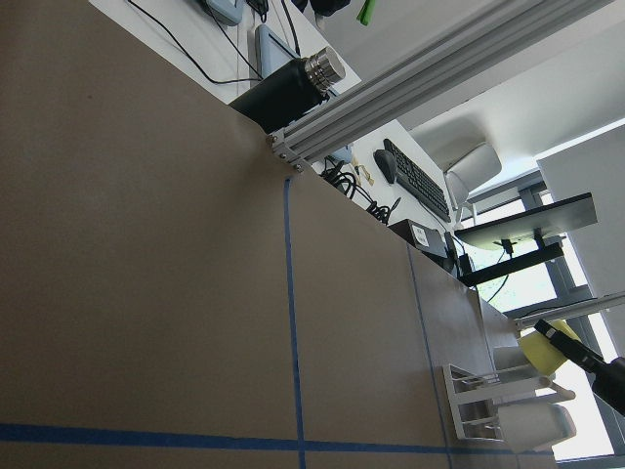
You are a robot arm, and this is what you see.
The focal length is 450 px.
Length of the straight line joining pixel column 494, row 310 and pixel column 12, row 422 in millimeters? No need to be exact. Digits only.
1307
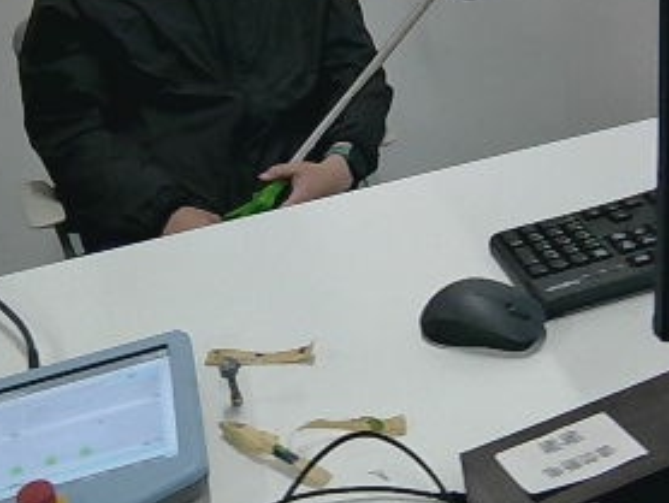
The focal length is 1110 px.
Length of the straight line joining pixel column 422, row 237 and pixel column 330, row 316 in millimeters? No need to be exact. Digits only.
154
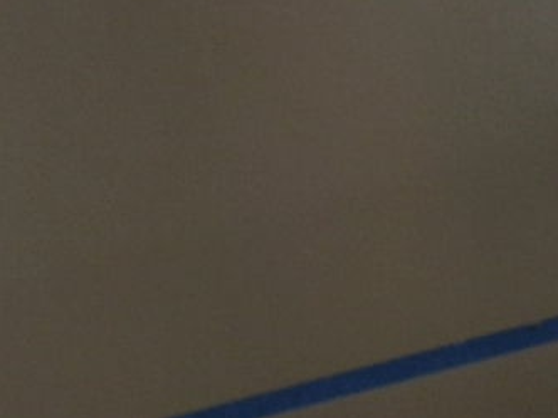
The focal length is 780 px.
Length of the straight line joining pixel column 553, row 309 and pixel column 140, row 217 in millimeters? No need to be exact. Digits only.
184
